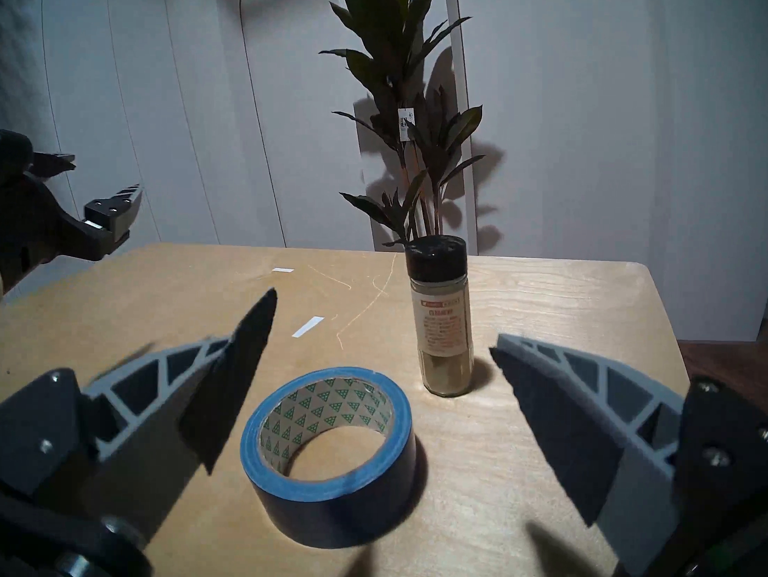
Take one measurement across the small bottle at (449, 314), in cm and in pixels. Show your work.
Physical span ≈ 3.8 cm
Edges: (414, 318), (469, 312)
Apparent span = √((469 − 414)² + (318 − 312)²) = 55 px
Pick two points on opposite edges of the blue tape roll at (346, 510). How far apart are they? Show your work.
Physical span ≈ 10.4 cm
Edges: (315, 371), (343, 546)
Apparent span = √((343 − 315)² + (546 − 371)²) = 177 px
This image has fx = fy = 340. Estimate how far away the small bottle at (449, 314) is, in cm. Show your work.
Depth = focal length × physical span / apparent span = 340 × 3.8 / 55 = 23.5 cm
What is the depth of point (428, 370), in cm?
25.3
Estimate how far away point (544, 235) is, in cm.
158.6
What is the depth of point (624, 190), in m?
1.37
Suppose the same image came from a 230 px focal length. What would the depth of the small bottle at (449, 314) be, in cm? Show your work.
Depth = focal length × physical span / apparent span = 230 × 3.8 / 55 = 15.9 cm
